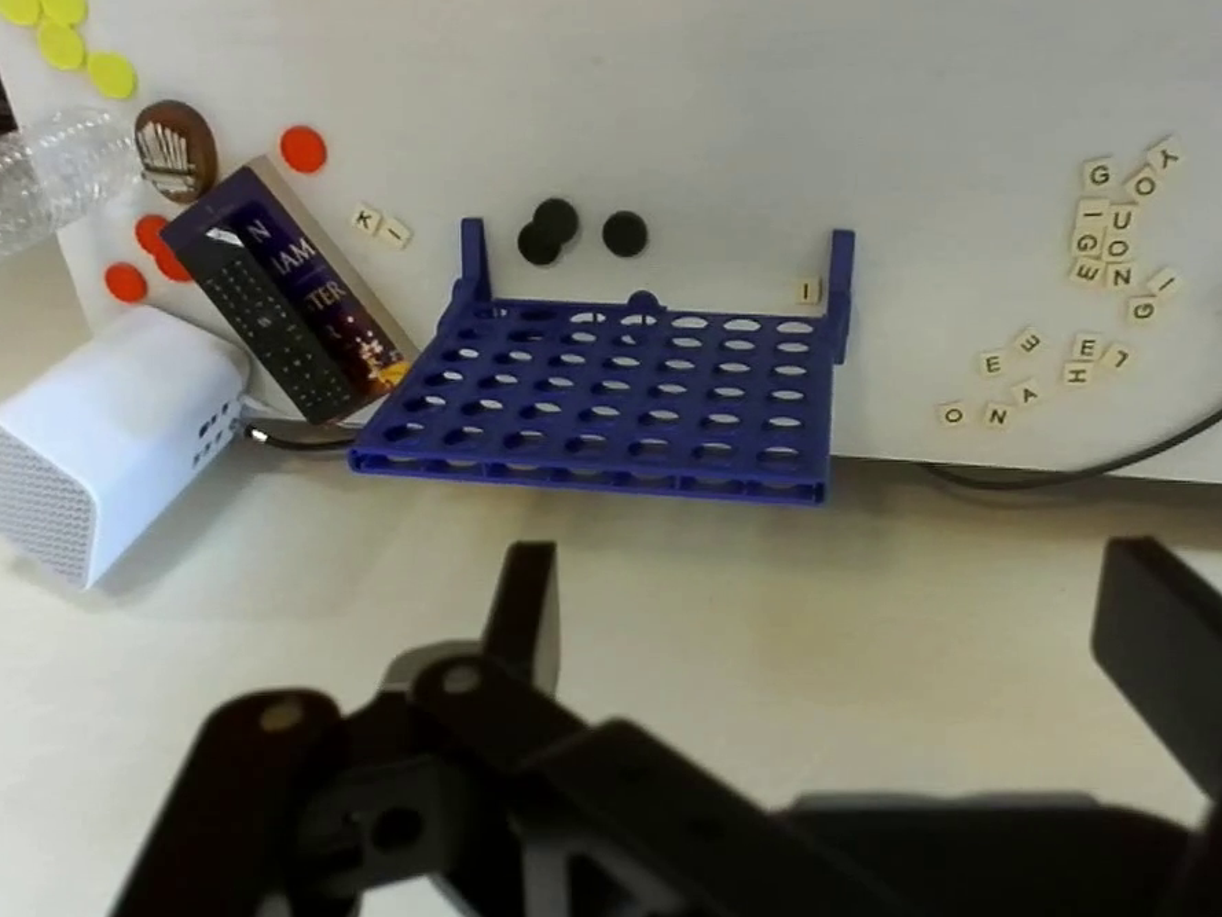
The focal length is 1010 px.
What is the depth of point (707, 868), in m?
0.080
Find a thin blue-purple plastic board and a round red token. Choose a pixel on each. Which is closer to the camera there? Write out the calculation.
Thin blue-purple plastic board: at (616, 398), depth ≈ 60.3 cm
Round red token: at (304, 147), depth ≈ 72.4 cm
Comparison: 60.3 < 72.4
Closer to the camera: thin blue-purple plastic board
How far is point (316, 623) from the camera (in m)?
0.705
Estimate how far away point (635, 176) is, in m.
0.697
